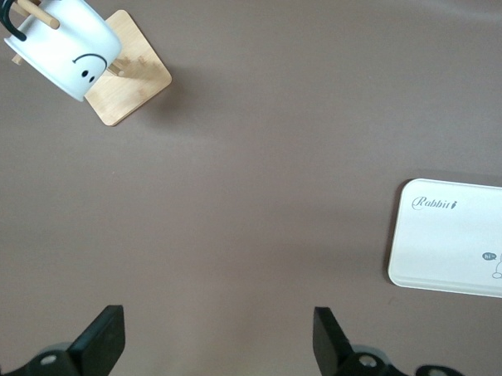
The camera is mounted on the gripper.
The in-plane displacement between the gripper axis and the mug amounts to 171 mm to the left and 207 mm up.
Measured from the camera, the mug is 347 mm away.
